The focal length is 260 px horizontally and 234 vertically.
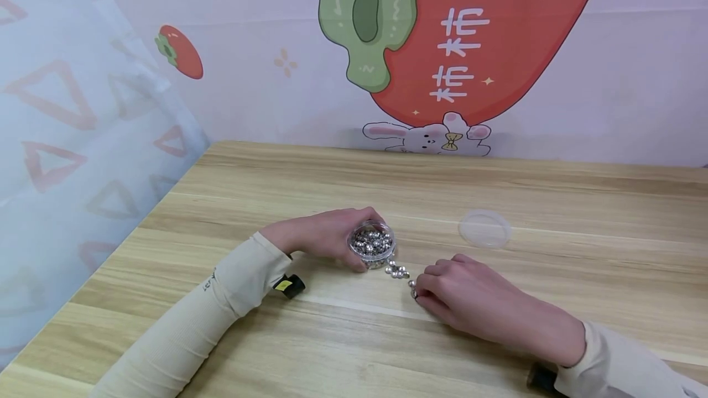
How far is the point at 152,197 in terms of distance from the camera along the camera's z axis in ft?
1.708

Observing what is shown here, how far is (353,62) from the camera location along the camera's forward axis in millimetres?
406

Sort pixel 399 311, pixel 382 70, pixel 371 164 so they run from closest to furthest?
1. pixel 399 311
2. pixel 382 70
3. pixel 371 164

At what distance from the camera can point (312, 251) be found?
0.318 m

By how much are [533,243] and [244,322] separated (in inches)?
16.73

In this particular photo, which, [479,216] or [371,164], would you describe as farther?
[371,164]

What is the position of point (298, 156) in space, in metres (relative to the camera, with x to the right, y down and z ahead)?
(-0.134, -0.101, 0.561)

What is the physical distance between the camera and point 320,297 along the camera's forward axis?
35.3 centimetres

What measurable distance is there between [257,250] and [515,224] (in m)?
0.378

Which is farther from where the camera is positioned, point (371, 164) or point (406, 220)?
point (371, 164)

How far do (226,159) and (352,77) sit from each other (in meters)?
0.340

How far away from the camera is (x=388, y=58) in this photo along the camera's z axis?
0.391 m

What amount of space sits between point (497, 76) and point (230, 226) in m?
0.500

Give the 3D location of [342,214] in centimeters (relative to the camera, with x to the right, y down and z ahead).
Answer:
(-2.4, 2.4, 35.8)

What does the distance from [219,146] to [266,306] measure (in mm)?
440

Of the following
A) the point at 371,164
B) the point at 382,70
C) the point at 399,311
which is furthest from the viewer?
the point at 371,164

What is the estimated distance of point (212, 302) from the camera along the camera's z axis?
10.76 inches

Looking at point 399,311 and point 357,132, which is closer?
point 399,311

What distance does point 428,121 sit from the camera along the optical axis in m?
0.465

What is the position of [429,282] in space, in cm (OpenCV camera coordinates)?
(7.7, 10.4, 29.0)

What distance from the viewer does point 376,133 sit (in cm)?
50.6

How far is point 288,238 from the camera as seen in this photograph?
30.3 centimetres

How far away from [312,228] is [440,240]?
20.5cm
